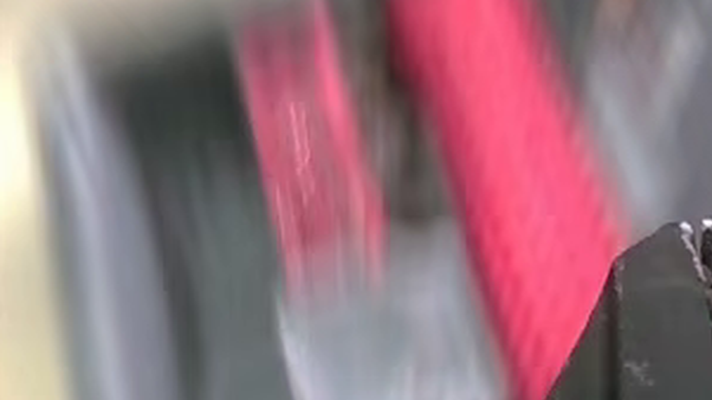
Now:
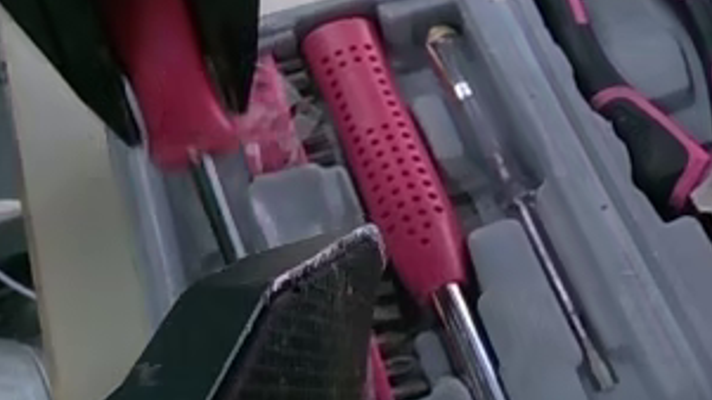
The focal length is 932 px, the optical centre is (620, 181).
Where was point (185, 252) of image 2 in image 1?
[182, 395]
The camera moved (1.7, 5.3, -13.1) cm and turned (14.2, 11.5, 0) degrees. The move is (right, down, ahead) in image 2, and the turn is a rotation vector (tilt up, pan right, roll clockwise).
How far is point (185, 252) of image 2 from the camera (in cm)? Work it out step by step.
Same point in image 1: (182, 395)
Lens distortion: small
Without the rotation = (182, 395) rotated by (-14.2, -11.5, 0) degrees = (-139, 710)
Parallax in y = 710 − 252 = 458 px
Pixels from centre = 710 − 181 = 529 px
Depth = (focal length × move down − pixels from centre × move ahead) ÷ parallax = (932 × 5.3 − 529 × (-13.1)) ÷ 458 = (4939.6 − (-6929.9)) ÷ 458 = 11869.5 ÷ 458 = 25.9 cm
